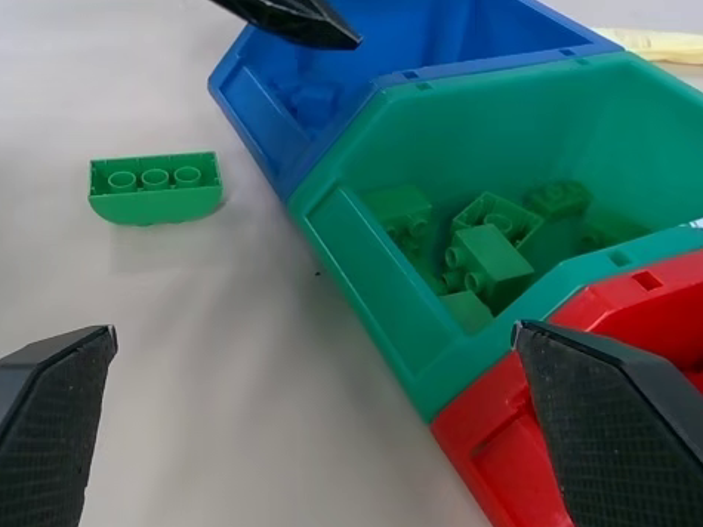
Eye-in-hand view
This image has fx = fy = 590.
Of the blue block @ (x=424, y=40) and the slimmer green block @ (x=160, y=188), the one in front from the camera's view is the slimmer green block.
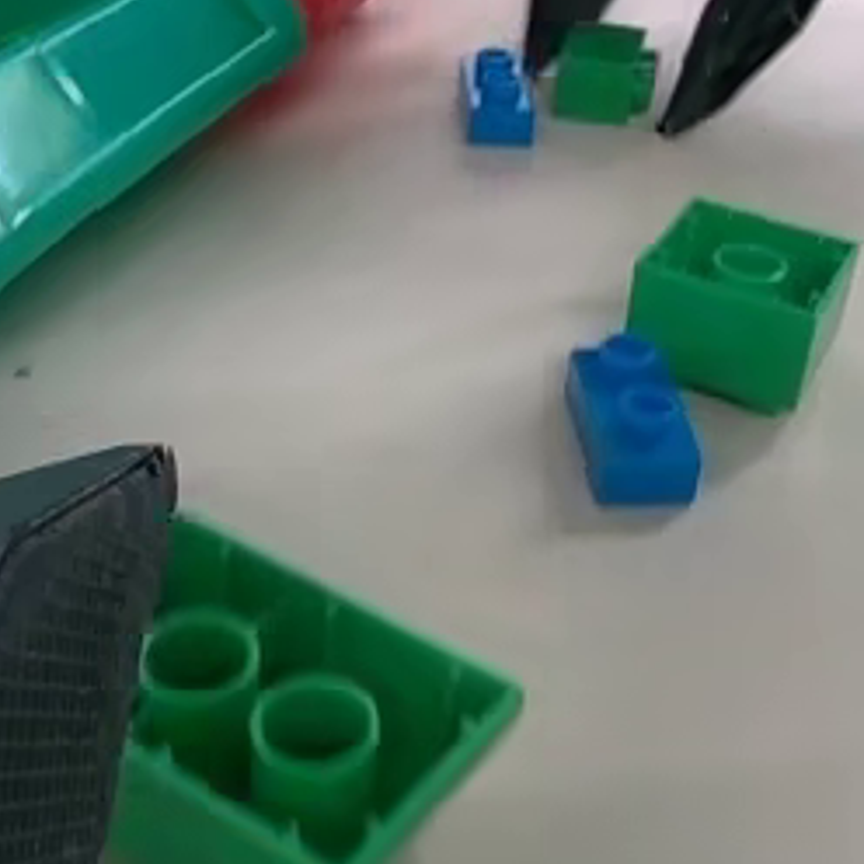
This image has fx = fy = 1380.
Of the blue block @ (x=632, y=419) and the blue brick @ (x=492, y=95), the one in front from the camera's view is the blue block.
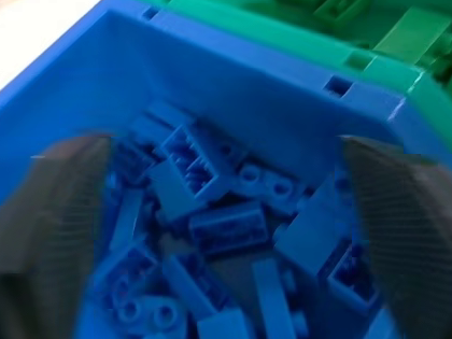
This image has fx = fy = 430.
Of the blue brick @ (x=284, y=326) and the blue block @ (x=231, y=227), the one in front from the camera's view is the blue brick.
